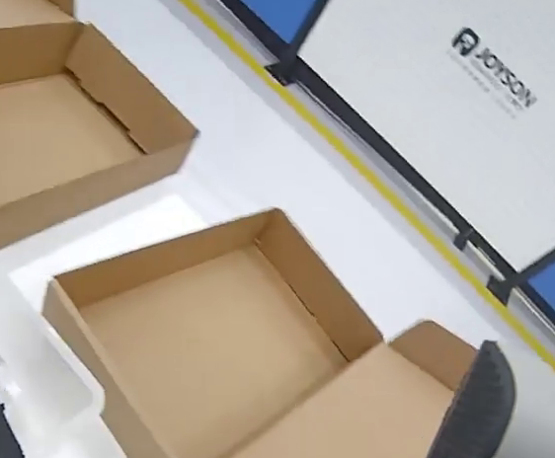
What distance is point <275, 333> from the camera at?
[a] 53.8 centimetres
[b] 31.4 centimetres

a

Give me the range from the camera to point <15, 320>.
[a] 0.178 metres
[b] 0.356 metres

b

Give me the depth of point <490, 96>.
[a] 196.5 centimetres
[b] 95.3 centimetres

a

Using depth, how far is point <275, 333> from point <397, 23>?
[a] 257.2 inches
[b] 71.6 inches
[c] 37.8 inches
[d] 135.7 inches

b

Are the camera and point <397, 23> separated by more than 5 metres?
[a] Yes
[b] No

b

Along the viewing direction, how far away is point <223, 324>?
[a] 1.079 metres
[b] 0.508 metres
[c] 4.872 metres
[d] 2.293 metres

b

